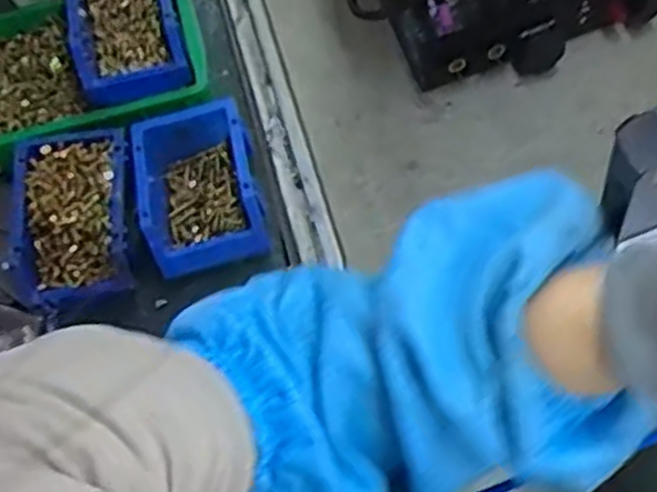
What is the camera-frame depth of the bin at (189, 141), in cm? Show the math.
Edges: (175, 111), (215, 268)
Actual span across the line of sight ≈ 16.1 cm
Apparent span = sqrt((215 - 175)^2 + (268 - 111)^2) = 162 px
Focal length ≈ 770 px
Distance = focal length * actual span / apparent span = 770 * 16.1 / 162 = 76.5 cm
